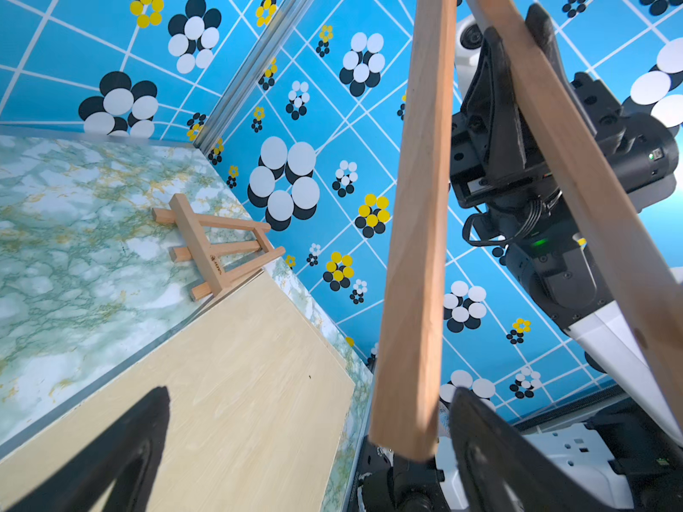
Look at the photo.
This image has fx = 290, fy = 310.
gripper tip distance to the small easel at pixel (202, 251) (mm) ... 435
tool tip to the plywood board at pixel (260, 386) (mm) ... 407
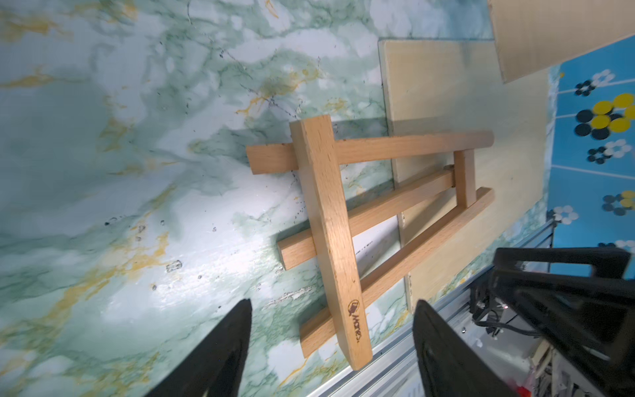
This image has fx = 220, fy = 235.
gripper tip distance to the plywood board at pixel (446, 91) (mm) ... 289
